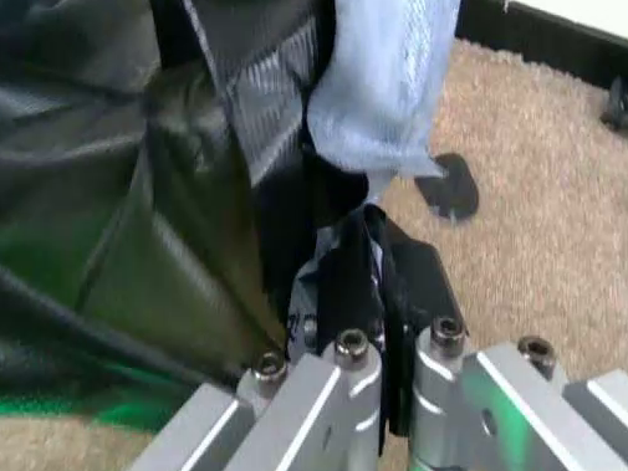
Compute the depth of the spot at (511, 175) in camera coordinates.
43.7cm
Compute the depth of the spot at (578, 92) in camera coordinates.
48.9cm
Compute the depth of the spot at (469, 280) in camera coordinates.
38.6cm
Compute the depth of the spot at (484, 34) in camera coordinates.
50.2cm
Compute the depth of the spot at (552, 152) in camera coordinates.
45.2cm
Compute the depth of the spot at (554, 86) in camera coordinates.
49.0cm
